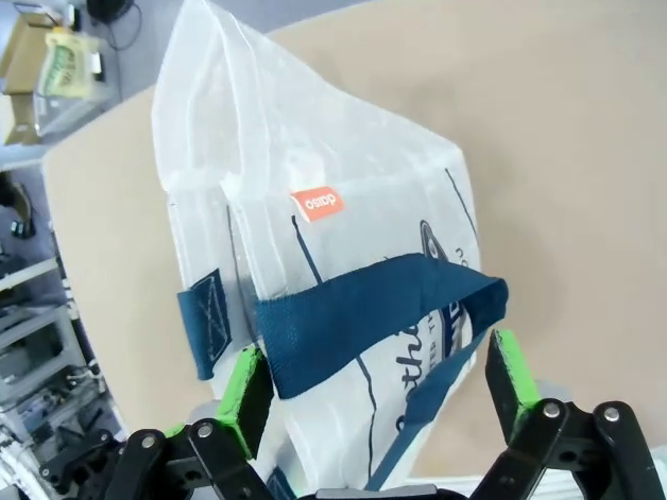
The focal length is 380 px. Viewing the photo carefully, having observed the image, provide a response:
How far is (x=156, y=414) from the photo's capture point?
1.687ft

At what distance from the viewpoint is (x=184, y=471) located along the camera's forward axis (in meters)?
0.087

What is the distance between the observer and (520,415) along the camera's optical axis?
0.098 meters

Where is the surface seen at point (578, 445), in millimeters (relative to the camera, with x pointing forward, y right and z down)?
(80, 67, 53)

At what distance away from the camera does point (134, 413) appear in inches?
20.99

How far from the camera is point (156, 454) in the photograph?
0.083 meters

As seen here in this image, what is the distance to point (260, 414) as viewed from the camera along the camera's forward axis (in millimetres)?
121

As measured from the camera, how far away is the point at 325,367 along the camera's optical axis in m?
0.140

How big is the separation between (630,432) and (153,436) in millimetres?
131

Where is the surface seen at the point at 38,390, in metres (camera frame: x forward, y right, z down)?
(1.005, -1.036, 0.485)

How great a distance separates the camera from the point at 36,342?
3.448ft

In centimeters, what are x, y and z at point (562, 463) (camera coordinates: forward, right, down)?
(8.5, 6.6, 6.1)

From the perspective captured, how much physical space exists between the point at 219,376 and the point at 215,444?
64 millimetres

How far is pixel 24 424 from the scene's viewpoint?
2.999 feet
